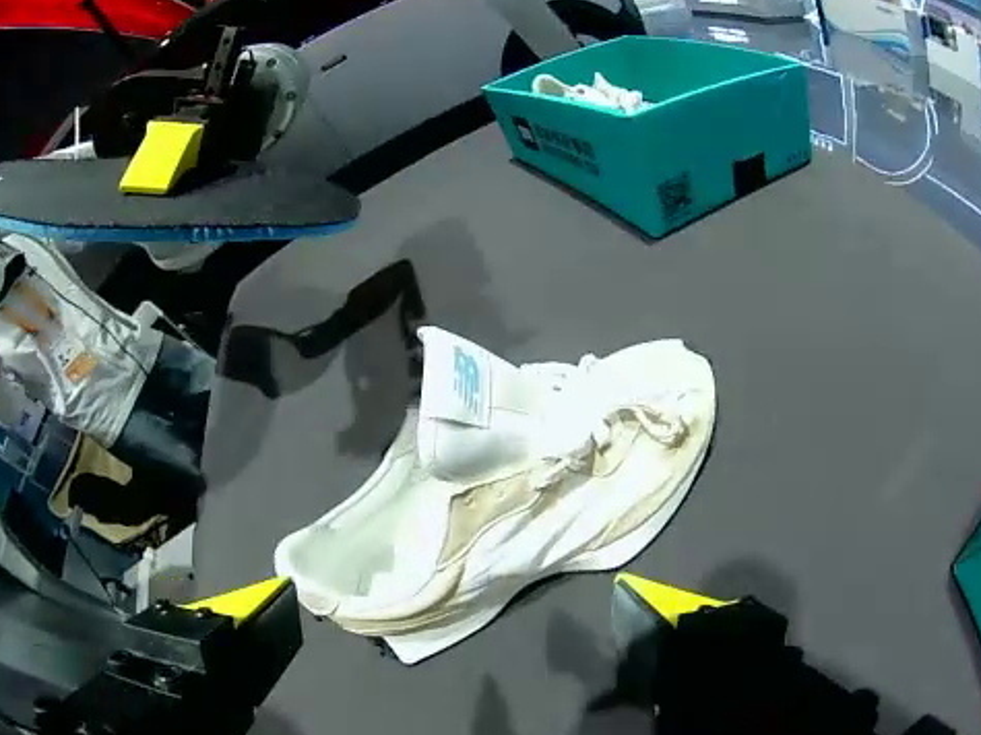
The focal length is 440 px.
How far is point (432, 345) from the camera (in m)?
0.17
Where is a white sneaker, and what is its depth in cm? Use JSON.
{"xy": [525, 473], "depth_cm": 20.2}
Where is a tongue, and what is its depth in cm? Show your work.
Location: (476, 411)
Edges: (477, 345), (477, 480)
Size in pixels = 480 - 345 = 135 px
Physical size: about 5.8 cm
Distance = focal length * physical size / size in pixels = 440 * 5.8 / 135 = 18.9 cm
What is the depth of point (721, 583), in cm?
21.2
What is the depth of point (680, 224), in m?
0.37
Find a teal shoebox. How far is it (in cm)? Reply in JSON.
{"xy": [723, 129], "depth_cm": 29.6}
